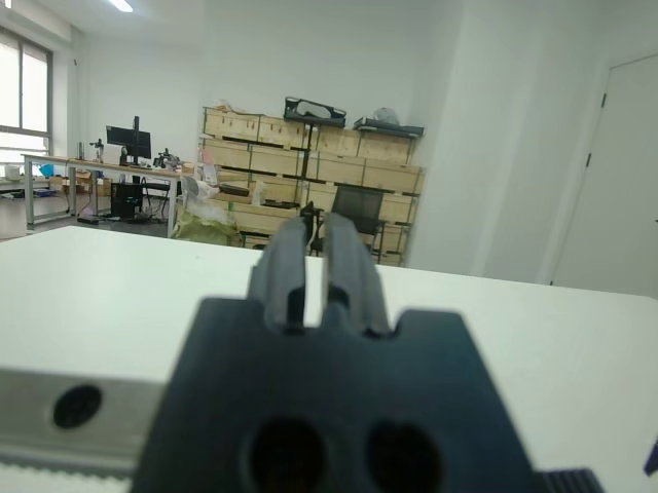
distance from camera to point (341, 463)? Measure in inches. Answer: Approx. 1.6 in.
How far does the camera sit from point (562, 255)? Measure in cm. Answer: Approx. 222.0 cm.
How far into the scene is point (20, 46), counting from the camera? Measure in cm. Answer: Approx. 369.8 cm.
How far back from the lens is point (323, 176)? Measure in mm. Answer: Approx. 2710 mm.
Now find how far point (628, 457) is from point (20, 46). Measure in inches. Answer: Approx. 236.4 in.
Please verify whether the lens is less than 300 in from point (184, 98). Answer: Yes.
